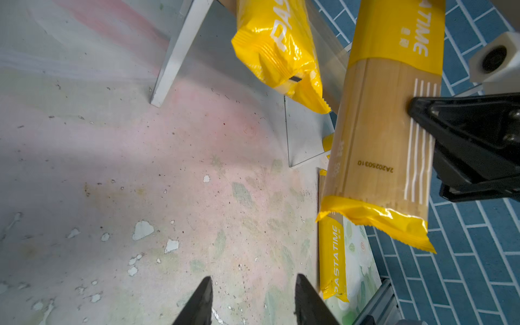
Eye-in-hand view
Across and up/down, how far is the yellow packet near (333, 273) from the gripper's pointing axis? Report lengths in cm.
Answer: right: 16.3 centimeters, down: 23.5 centimeters
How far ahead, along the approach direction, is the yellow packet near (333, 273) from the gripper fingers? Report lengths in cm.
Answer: approximately 18.2 centimeters
